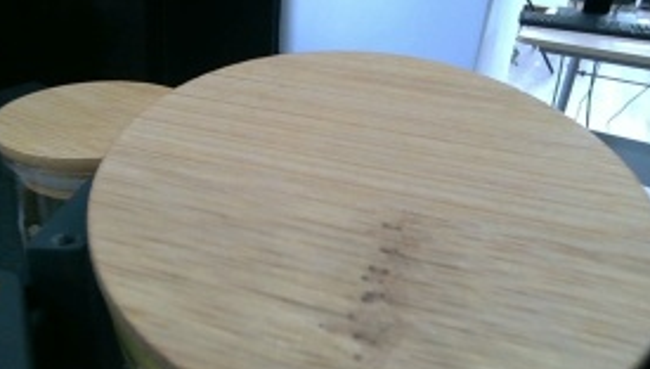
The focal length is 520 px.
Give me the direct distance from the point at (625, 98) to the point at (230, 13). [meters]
1.447 m

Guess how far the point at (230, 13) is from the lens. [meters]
1.609 m

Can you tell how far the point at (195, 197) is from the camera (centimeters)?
7.1 cm

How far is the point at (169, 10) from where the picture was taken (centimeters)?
150.2 cm

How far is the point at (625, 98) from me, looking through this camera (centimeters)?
192.0 cm

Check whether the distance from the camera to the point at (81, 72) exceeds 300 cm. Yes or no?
no

